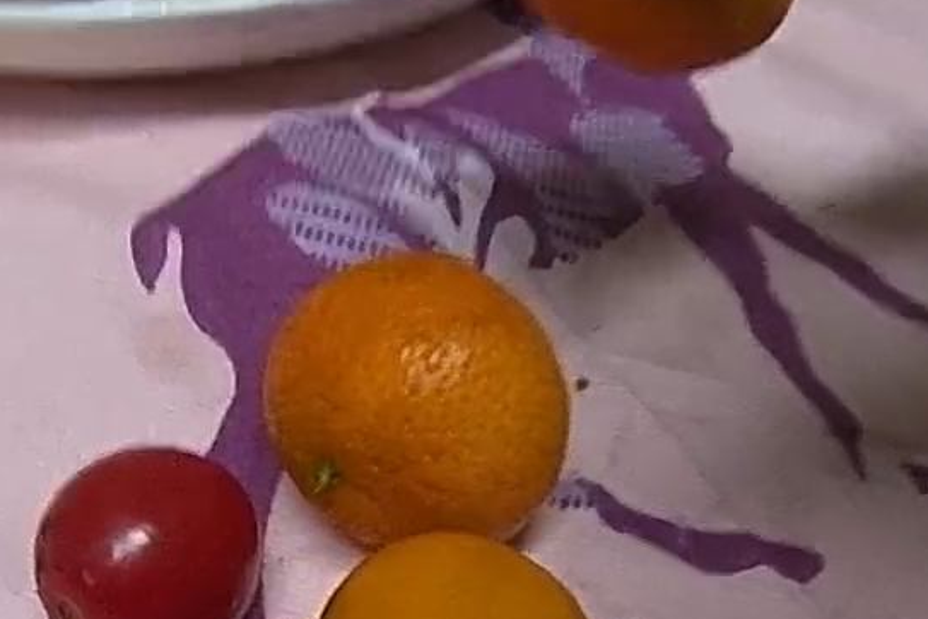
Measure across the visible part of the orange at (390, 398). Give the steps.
True size ~ 4.1 cm
Edges: (263, 405), (566, 389)
Size in the image = sqrt((566 - 263)**2 + (405 - 389)**2) = 303 px
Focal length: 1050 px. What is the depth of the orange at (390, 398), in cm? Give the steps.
Depth = focal length * true size / size in the image = 1050 * 4.1 / 303 = 14.2 cm
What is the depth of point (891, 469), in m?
0.178
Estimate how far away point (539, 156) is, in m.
0.216
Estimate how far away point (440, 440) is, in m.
0.131
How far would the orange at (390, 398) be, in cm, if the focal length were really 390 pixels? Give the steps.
Depth = focal length * true size / size in the image = 390 * 4.1 / 303 = 5.3 cm
